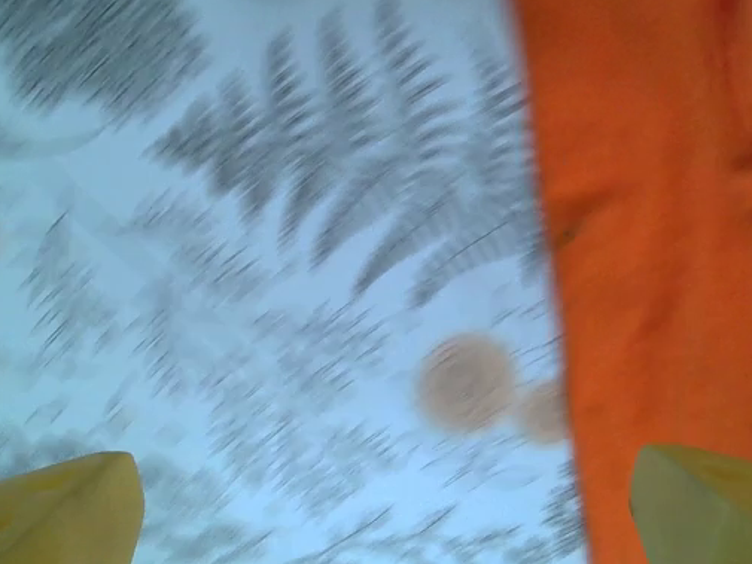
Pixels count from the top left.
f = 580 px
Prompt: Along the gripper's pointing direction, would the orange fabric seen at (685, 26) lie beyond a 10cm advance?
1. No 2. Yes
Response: 2. Yes

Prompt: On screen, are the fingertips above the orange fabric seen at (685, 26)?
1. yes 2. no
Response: 2. no

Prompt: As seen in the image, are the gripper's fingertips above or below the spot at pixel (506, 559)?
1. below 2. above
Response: 2. above

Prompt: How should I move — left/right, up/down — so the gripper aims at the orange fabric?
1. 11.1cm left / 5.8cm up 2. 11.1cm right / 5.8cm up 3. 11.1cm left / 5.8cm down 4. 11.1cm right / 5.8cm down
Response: 2. 11.1cm right / 5.8cm up

